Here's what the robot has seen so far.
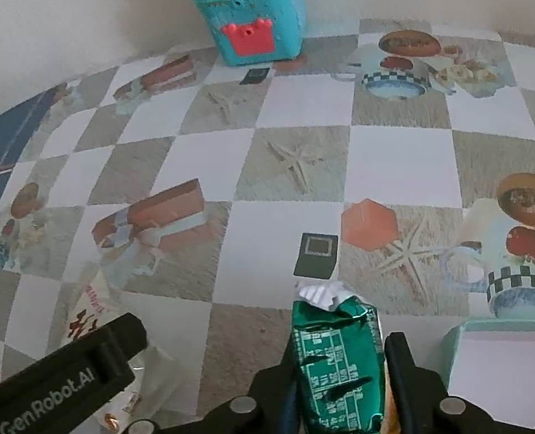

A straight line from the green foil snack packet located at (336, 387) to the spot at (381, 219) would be 11.2 centimetres long.
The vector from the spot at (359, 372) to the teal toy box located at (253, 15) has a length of 24.9 centimetres.
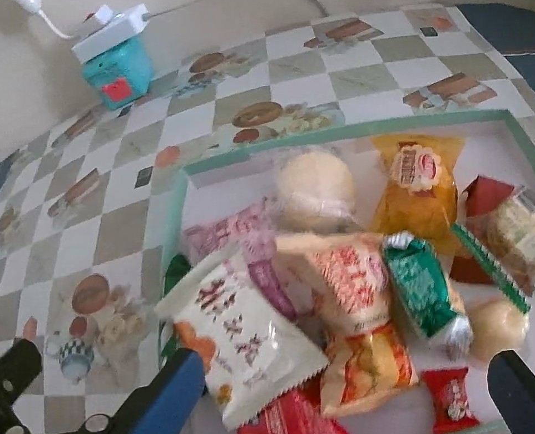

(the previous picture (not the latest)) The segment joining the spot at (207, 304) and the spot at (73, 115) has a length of 29.6 centimetres.
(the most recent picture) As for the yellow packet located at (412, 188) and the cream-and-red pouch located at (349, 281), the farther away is the yellow packet.
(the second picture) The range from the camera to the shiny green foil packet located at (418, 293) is 15.0 centimetres.
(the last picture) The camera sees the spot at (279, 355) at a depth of 16.4 centimetres.
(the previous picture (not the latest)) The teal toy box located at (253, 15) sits 23.1 centimetres from the camera.
